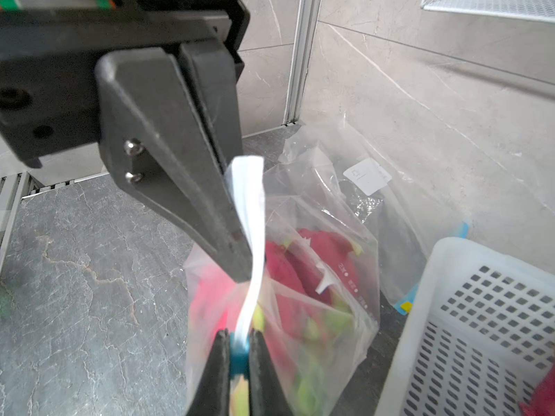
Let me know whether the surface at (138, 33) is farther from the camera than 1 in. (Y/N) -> Y.
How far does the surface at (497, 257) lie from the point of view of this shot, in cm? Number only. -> 30.0
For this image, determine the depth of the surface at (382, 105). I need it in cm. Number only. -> 52.6
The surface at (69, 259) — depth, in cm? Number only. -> 33.1
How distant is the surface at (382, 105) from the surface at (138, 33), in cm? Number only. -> 54.6
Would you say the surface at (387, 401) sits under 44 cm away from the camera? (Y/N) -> Y.
